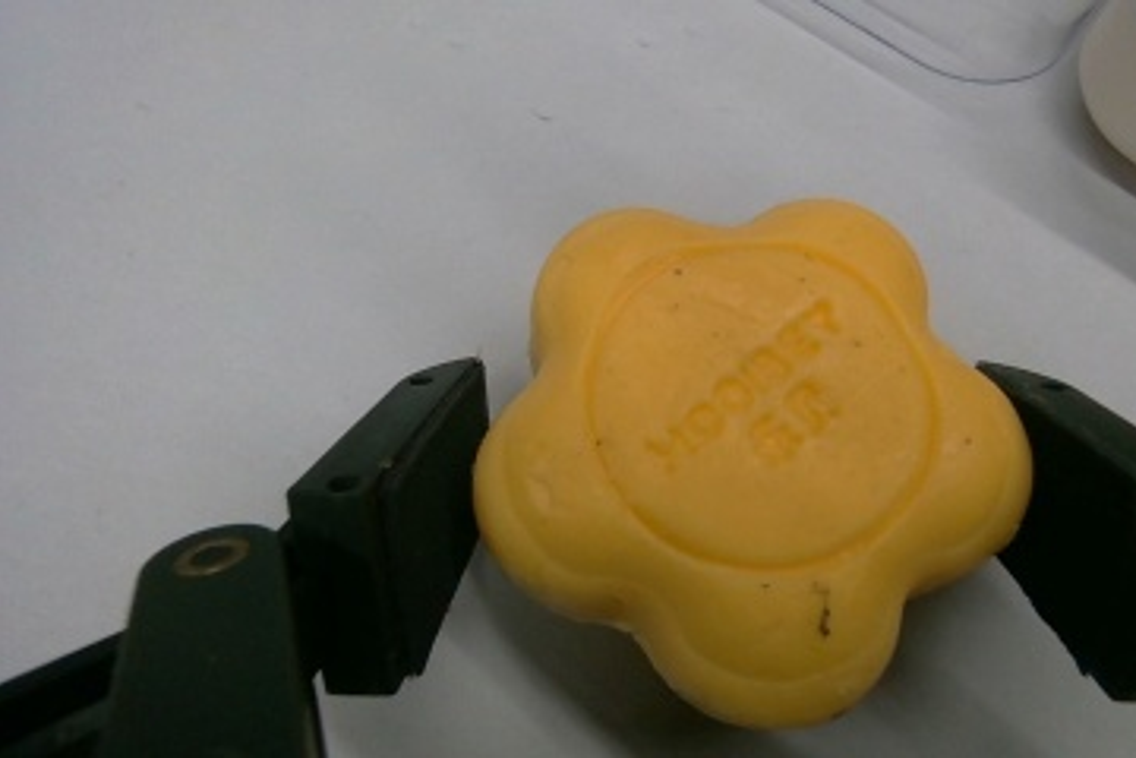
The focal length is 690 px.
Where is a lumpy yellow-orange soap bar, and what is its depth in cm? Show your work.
Location: (752, 465)
Endpoints: (549, 260), (907, 594)
Apparent size = sqrt((907 - 549)^2 + (594 - 260)^2) = 490 px
Real size: about 5.4 cm
Distance = focal length * real size / apparent size = 690 * 5.4 / 490 = 7.6 cm
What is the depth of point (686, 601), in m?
0.069
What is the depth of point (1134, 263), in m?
0.124
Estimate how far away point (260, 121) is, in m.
0.128
